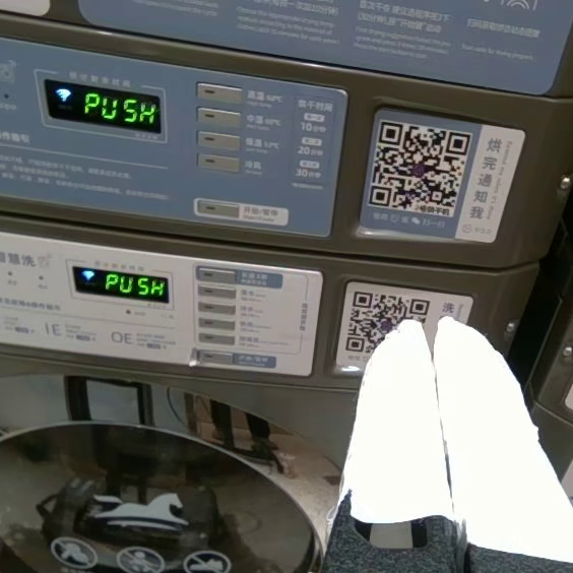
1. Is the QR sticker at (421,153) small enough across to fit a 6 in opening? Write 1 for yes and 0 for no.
1
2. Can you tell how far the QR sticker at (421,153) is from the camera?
44.0 cm.
